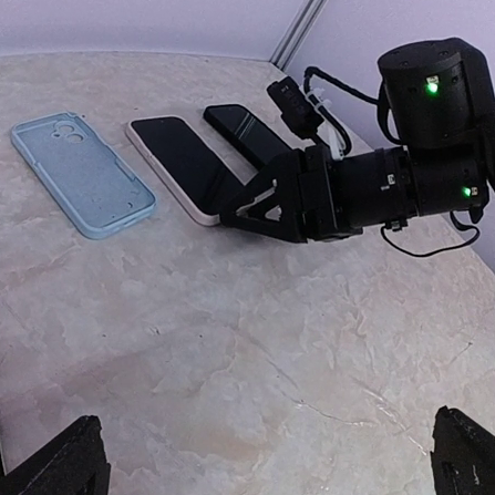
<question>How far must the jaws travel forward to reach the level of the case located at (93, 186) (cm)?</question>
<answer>~23.6 centimeters</answer>
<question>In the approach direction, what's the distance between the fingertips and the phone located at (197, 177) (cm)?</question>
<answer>~29.7 centimeters</answer>
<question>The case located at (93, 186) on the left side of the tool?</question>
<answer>yes</answer>
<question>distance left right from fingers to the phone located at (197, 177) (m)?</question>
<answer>left by 0.063 meters</answer>
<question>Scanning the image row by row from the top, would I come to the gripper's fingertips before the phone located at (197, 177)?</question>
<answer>no</answer>
